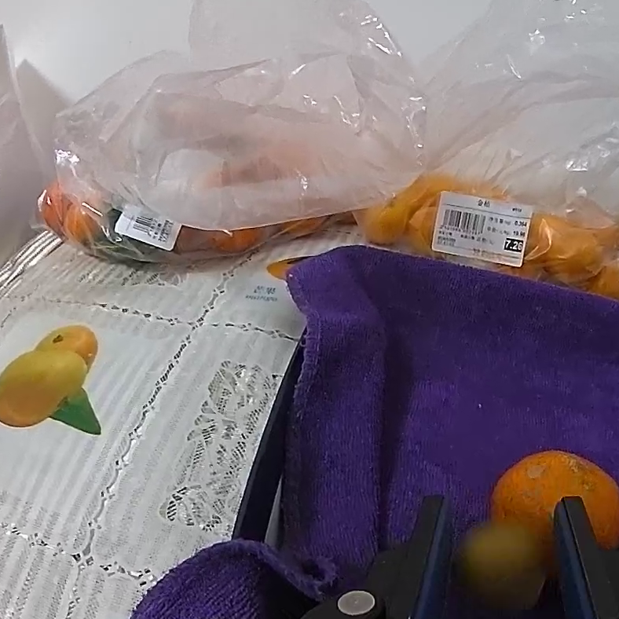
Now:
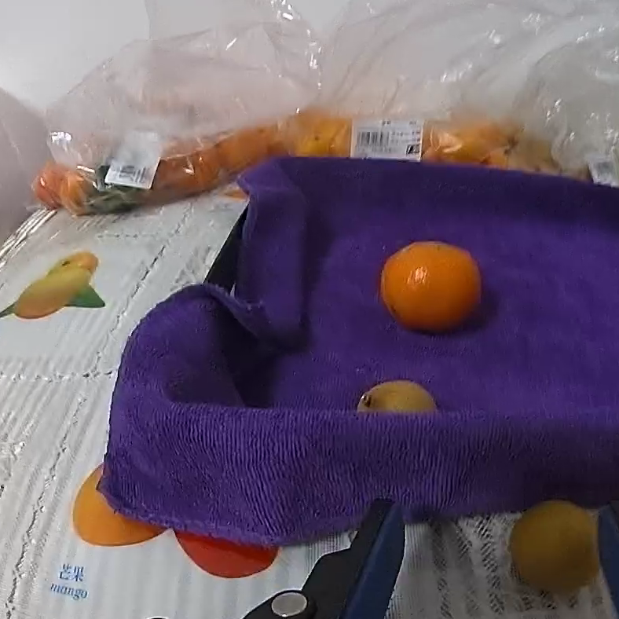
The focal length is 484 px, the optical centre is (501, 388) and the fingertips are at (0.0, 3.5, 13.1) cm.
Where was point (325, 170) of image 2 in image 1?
[408, 275]
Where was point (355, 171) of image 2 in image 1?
[447, 283]
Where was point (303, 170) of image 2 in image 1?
[378, 268]
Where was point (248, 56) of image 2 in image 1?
[320, 91]
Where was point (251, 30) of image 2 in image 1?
[329, 58]
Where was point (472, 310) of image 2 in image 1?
[606, 557]
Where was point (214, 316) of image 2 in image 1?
[261, 587]
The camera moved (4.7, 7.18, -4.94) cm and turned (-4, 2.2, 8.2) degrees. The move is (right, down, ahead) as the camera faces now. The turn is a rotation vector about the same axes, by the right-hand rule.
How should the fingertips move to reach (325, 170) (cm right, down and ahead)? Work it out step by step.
Match in image 1: (408, 275)
Lens distortion: too large to triangulate
Depth by eye ≈ 24.9 cm
Right of the camera ≈ -10.3 cm
Down from the camera ≈ -12.7 cm
From the fingertips = (right, down, depth) - fingertips = (-10.3, -12.7, 24.9) - (0.0, 3.5, 13.1) = (-10.3, -16.2, 11.8) cm
Between the fingers? no
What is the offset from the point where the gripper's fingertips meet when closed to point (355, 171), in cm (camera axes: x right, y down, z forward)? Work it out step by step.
Match in image 1: (447, 283)
Lens distortion: too large to triangulate
Depth by eye ≈ 25.6 cm
Right of the camera ≈ -8.6 cm
Down from the camera ≈ -12.8 cm
From the fingertips = (right, down, depth) - fingertips = (-8.6, -12.8, 25.6) - (0.0, 3.5, 13.1) = (-8.6, -16.3, 12.5) cm
Between the fingers? no
